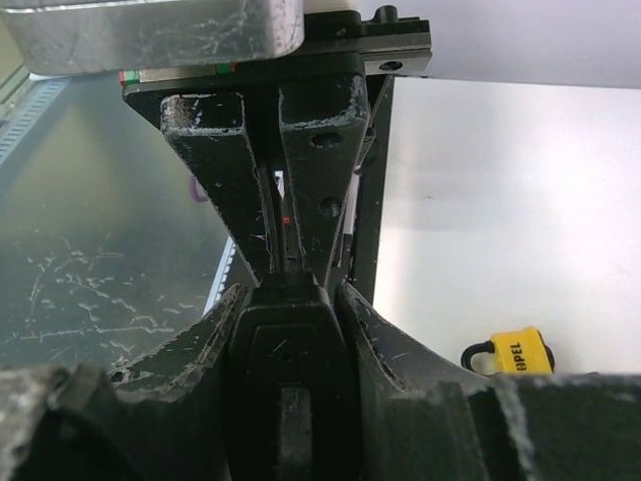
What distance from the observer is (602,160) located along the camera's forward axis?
1.693 feet

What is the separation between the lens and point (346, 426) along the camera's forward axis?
0.10m

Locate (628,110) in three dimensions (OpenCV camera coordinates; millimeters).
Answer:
(386, -164, 570)

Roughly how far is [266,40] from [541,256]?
43.9 cm

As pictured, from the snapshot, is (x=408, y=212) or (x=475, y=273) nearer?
(x=475, y=273)

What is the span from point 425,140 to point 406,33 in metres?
0.46

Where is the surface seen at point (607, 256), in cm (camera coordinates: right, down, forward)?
(27.6, 1.5, 43.7)

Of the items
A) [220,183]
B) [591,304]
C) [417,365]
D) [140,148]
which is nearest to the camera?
[417,365]

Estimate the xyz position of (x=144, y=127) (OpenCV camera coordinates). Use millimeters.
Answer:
(-239, -153, 577)

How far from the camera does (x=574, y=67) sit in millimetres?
663

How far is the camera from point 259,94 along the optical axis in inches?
4.12

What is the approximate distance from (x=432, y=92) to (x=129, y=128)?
41.6 centimetres

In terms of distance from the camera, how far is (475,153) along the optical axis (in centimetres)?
53.0

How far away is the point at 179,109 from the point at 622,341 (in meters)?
0.42

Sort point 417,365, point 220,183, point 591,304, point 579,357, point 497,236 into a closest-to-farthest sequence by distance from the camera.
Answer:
1. point 417,365
2. point 220,183
3. point 579,357
4. point 591,304
5. point 497,236

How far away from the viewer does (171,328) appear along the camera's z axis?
1.297 feet

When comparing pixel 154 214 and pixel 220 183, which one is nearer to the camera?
pixel 220 183

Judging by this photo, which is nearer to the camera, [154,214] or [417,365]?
[417,365]

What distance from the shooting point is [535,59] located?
0.66 metres

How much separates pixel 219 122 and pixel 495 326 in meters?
0.36

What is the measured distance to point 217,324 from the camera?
0.10m

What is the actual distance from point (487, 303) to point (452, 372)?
1.171 feet

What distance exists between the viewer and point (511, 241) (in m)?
0.45
